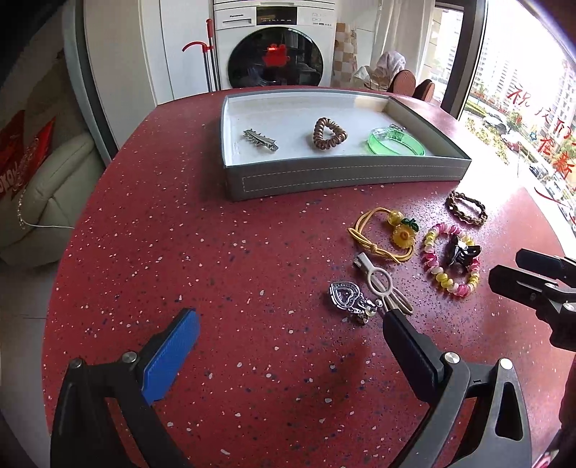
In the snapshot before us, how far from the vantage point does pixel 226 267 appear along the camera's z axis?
0.148 meters

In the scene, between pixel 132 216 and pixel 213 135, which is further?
pixel 213 135

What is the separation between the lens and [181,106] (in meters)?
0.349

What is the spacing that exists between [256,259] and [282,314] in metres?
0.043

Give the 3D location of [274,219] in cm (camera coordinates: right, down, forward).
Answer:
(-1.3, -2.1, 17.3)

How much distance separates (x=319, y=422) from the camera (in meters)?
0.093

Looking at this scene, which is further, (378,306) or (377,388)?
(378,306)

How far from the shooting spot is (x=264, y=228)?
0.551ft

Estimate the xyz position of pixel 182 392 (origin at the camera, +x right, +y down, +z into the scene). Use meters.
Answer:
(-0.063, 0.086, 0.098)

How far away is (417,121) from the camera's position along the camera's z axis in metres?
0.271

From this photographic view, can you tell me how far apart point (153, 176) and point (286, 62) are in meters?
1.075

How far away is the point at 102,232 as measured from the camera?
166 mm

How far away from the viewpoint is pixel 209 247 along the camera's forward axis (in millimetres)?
157

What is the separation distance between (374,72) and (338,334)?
3.767ft

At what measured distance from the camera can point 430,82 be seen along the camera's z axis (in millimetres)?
618

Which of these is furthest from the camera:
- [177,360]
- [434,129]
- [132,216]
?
[434,129]

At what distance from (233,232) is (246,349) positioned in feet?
0.284

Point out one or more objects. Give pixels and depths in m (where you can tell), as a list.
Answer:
- cream sofa (39, 191)
- silver clip (260, 139): 0.228 m
- washing machine (275, 47)
- yellow cord tie (387, 236)
- grey tray (324, 178): 0.182 m
- green bangle (396, 144)
